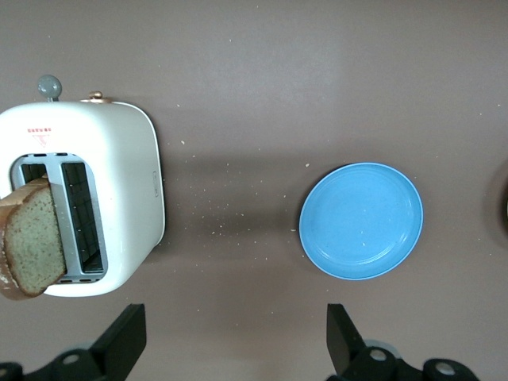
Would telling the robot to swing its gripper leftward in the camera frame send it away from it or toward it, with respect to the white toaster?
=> Toward it.
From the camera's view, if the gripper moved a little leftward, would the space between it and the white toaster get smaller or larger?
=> Smaller.
